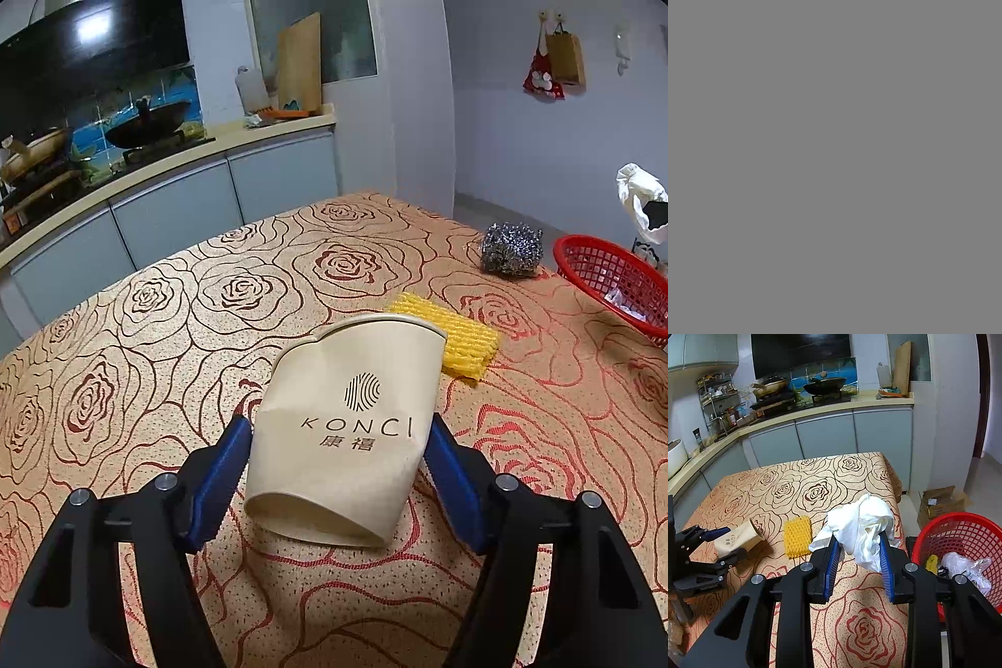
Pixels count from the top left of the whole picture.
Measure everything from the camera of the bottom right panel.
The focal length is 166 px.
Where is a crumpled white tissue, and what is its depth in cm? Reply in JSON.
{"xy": [863, 524], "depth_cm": 11.0}
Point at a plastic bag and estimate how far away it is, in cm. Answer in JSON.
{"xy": [965, 564], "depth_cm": 25.8}
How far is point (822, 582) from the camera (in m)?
0.069
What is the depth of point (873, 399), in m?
0.894
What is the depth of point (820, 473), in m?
0.432
